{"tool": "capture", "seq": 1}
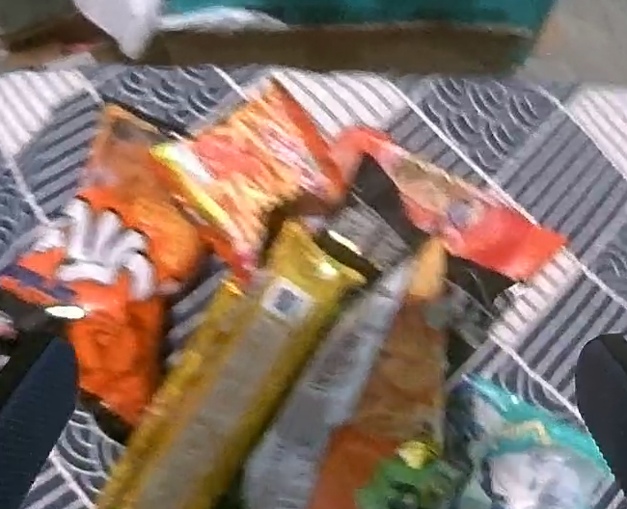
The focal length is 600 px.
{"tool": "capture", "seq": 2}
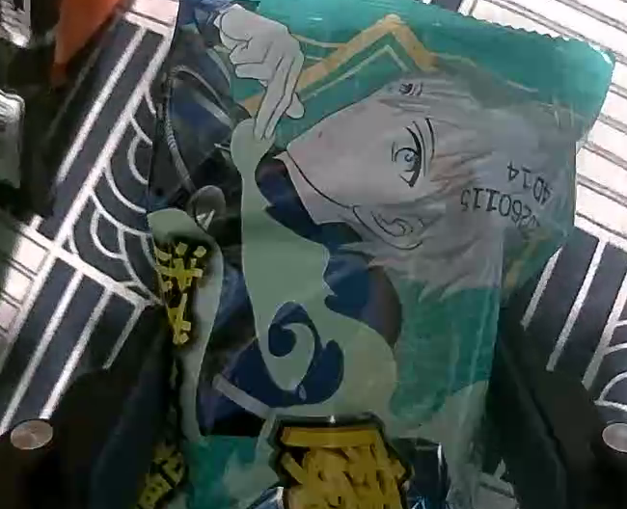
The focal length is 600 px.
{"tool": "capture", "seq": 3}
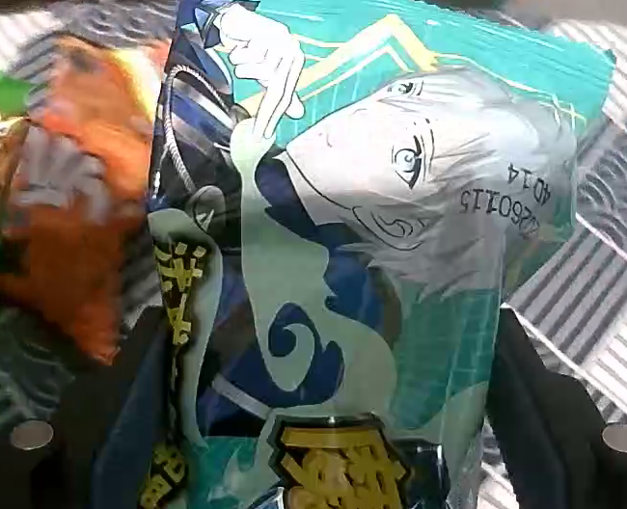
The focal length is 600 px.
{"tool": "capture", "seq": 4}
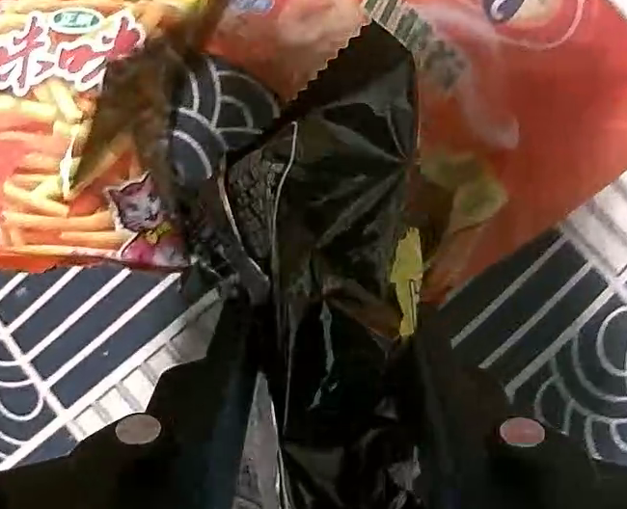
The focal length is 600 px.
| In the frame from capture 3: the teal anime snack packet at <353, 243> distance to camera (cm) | 10.5 |
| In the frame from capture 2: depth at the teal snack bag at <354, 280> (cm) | 10.3 |
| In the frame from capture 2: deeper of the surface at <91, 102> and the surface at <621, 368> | surface at <91, 102> |
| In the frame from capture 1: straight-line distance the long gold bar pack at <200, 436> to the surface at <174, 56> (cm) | 37.5 |
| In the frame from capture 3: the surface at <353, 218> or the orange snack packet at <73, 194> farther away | orange snack packet at <73, 194> |
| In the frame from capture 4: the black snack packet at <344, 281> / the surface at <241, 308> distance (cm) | 2.3 |
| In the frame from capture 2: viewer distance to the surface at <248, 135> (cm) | 11.3 |
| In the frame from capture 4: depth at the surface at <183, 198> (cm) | 14.5 |
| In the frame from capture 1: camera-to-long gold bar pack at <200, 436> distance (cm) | 22.1 |
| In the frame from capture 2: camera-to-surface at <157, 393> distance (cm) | 9.9 |
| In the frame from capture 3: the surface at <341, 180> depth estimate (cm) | 10.7 |
